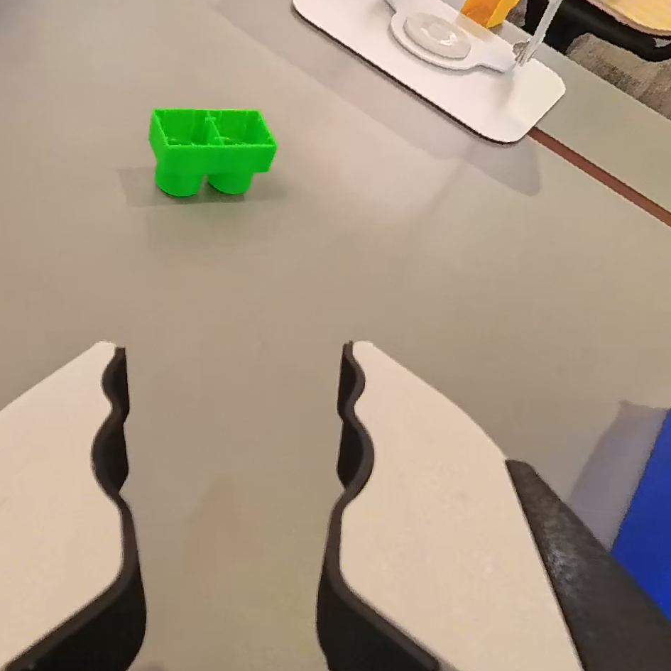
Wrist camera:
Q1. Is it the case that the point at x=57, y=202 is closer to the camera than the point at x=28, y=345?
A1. No

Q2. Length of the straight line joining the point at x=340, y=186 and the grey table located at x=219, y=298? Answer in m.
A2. 0.136 metres

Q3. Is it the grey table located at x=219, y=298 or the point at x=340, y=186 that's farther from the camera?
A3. The point at x=340, y=186

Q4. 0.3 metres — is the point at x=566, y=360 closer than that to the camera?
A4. No

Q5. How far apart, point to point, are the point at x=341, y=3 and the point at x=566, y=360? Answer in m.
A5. 0.374 metres

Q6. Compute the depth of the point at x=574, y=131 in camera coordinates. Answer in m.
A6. 0.554 metres

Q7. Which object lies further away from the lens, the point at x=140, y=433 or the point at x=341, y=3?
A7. The point at x=341, y=3

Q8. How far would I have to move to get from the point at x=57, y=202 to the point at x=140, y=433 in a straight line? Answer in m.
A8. 0.145 metres

